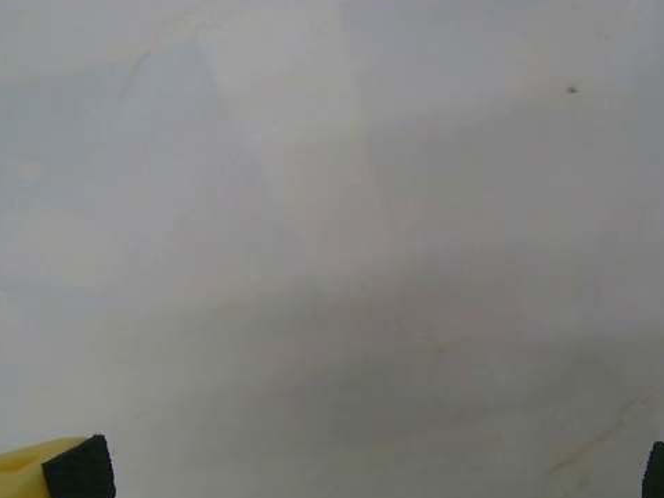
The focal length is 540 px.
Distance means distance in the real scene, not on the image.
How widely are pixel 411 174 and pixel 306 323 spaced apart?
0.069 metres

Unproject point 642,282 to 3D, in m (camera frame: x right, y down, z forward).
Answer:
(0.096, 0.010, 0.161)

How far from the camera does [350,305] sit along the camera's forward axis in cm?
17.8

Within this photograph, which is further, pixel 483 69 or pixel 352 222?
pixel 483 69

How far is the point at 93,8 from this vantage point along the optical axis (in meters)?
0.306

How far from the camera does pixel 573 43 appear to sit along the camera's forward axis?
8.76 inches

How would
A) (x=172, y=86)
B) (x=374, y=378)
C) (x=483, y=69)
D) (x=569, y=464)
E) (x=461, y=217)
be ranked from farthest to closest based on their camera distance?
(x=172, y=86)
(x=483, y=69)
(x=461, y=217)
(x=374, y=378)
(x=569, y=464)

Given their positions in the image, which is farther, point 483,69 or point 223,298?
point 483,69

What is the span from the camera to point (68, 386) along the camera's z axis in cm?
18.3

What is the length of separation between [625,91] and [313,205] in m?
0.128

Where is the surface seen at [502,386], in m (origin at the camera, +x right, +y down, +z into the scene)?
(0.050, 0.040, 0.153)

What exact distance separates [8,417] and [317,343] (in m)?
0.105

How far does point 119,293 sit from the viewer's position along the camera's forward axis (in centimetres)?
19.9

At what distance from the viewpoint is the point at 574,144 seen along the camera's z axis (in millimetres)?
195

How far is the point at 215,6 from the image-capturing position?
0.285 m

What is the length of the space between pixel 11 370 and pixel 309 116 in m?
0.145

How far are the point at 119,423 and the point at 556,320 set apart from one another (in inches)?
5.50

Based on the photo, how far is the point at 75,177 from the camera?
0.237 meters

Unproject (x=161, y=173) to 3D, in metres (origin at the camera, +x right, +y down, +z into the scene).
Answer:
(-0.069, -0.031, 0.228)

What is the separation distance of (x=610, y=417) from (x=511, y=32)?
0.549ft

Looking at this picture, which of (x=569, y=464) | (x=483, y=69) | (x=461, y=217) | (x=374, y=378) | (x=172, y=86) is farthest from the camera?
(x=172, y=86)

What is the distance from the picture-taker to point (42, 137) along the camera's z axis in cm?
25.5
